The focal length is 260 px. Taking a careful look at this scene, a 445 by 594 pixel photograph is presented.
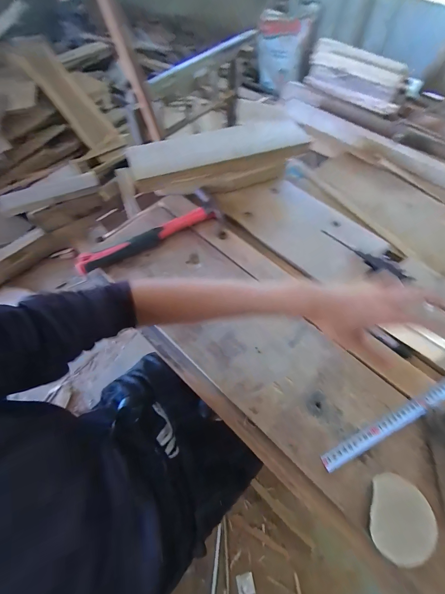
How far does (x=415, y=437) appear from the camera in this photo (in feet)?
1.309

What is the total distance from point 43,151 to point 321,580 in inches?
99.36

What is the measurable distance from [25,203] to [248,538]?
1.917m

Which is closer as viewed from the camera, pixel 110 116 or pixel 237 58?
pixel 237 58

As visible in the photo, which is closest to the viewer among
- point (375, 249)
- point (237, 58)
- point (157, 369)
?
point (375, 249)

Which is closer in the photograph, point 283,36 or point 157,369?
point 157,369

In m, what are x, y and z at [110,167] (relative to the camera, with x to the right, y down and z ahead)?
(-0.749, -0.867, 1.729)

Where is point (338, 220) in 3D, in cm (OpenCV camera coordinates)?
(27.2, -17.9, 60.3)

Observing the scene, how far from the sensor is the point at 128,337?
1345mm

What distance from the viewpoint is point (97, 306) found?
0.334 m

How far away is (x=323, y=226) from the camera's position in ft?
1.922

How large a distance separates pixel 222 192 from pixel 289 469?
0.581 meters

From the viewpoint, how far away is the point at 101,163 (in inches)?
66.15

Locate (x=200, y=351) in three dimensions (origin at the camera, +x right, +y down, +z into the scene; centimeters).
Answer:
(-4.0, 9.8, 46.5)

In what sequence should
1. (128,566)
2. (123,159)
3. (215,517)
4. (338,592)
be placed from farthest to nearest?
(123,159) → (338,592) → (215,517) → (128,566)

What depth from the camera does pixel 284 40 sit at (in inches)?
78.65

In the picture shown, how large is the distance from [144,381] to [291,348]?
36.7 cm

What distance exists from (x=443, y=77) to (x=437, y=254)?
0.719 metres

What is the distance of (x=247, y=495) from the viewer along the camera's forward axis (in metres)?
1.037

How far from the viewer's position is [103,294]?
343mm

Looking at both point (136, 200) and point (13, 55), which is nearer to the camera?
point (136, 200)

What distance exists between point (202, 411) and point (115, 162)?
1802 mm

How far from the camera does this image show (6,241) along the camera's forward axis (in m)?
1.466
